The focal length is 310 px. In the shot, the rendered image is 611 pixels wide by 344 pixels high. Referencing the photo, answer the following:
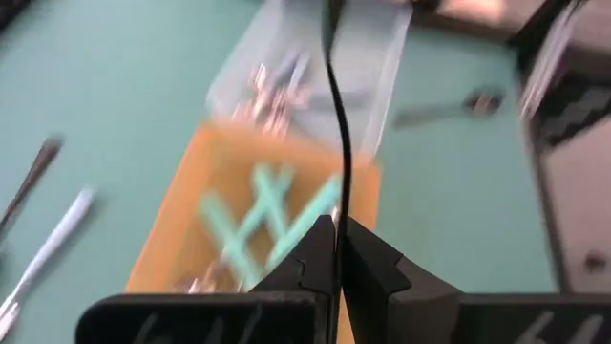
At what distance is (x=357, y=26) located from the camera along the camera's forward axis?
499mm

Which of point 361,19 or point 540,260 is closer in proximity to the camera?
point 540,260

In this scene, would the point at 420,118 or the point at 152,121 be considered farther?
the point at 420,118

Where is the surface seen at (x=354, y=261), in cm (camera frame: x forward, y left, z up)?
(8.1, -1.2, -2.3)

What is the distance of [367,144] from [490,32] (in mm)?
347

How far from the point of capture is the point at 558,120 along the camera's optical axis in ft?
1.962

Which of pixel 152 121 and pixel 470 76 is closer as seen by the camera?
pixel 152 121

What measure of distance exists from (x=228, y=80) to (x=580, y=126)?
66.2cm

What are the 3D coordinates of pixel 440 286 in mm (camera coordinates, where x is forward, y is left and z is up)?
(60, -26, -22)

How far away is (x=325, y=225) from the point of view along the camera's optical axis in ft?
0.318

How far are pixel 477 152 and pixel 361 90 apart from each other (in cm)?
18.2

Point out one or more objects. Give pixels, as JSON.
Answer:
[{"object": "thin black spoon handle", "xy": [343, 124]}]

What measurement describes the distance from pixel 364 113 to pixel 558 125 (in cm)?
45.7

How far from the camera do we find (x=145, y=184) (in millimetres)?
338

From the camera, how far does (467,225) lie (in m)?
0.369

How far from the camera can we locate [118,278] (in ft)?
0.959

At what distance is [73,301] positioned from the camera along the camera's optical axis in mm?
279

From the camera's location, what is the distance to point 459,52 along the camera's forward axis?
1.686 ft
